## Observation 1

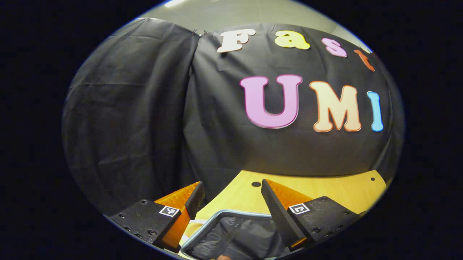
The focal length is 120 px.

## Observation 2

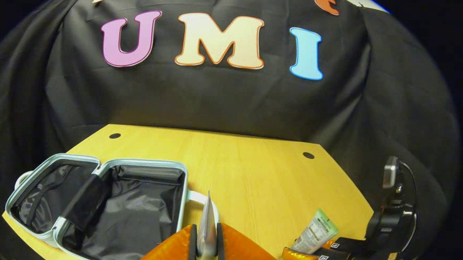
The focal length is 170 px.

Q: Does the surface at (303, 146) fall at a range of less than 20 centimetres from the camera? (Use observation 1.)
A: No.
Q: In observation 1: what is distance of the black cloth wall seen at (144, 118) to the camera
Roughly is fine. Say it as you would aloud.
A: Fifty-four centimetres.
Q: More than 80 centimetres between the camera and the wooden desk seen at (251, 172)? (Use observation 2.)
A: No.
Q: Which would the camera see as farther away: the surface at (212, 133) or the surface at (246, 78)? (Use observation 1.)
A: The surface at (212, 133).
